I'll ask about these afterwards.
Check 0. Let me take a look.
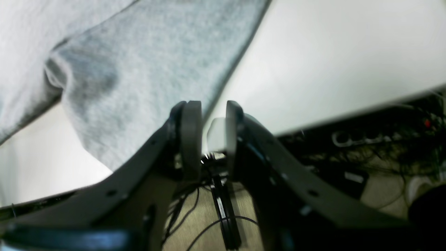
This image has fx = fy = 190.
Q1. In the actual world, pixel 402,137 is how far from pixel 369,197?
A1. 268 millimetres

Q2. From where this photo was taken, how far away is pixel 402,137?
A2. 606 millimetres

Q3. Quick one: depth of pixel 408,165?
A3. 663 millimetres

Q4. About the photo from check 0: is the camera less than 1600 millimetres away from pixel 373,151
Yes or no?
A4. Yes

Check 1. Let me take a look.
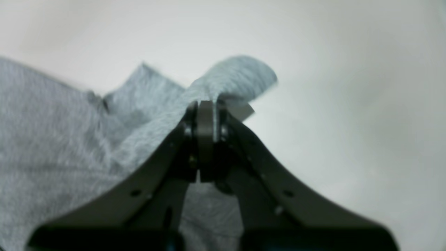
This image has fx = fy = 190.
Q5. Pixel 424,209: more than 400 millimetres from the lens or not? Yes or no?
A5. No

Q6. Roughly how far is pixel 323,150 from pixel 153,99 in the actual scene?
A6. 193 millimetres

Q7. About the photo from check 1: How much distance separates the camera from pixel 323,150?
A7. 198 millimetres

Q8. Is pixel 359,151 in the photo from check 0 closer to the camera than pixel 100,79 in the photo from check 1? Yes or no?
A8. No

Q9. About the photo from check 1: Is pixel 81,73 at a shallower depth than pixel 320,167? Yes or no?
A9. No

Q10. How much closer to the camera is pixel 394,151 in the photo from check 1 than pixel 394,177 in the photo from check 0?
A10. 509 millimetres

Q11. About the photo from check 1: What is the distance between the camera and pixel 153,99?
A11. 218 millimetres

